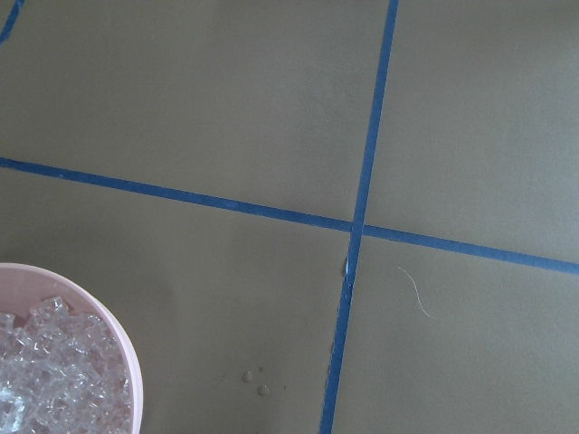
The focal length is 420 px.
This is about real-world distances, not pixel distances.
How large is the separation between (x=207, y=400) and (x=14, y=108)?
344 mm

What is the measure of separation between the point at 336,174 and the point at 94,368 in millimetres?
267

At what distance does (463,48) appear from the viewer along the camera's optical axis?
0.443m

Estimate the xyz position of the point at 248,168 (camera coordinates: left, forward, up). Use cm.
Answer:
(4.1, 40.8, 4.6)

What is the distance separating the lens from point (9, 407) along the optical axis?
0.976 feet

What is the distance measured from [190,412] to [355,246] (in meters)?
0.204

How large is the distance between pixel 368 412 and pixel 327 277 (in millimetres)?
119

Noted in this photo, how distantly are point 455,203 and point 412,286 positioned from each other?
91mm

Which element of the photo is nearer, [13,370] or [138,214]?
[13,370]

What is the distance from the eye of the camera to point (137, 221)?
1.291 ft

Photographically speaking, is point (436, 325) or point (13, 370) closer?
point (13, 370)

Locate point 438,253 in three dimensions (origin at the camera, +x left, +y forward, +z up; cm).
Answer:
(-13.7, 38.8, -3.5)

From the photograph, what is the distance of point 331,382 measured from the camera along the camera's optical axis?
1.179 feet

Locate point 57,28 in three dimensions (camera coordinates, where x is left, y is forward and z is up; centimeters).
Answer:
(25.0, 44.6, 20.1)

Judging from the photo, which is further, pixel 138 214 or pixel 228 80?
pixel 228 80

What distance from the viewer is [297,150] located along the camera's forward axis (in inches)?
16.24

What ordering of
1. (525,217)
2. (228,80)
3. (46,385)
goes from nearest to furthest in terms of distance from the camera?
1. (46,385)
2. (525,217)
3. (228,80)

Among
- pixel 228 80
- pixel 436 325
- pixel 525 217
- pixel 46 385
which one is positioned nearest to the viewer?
pixel 46 385

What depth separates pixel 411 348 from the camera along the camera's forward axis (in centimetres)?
36.7

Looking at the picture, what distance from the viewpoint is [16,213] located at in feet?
1.295

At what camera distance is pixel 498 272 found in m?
0.384

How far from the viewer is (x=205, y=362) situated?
36.3cm

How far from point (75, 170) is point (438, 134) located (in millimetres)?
358
